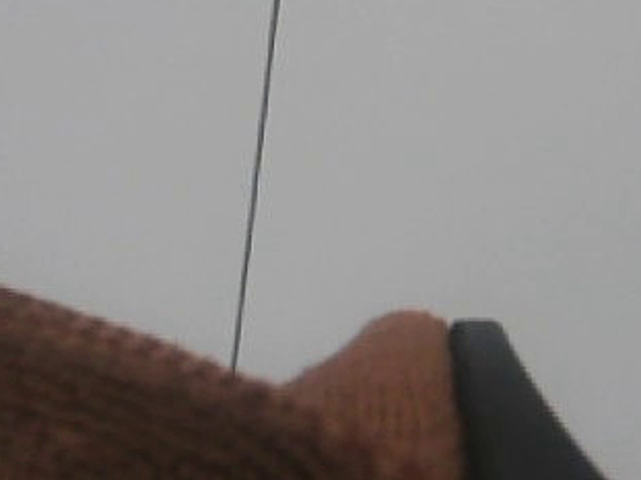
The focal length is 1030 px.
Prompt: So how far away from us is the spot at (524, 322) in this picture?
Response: 79 cm

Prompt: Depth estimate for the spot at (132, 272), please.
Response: 87 cm

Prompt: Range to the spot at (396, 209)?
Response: 79 cm

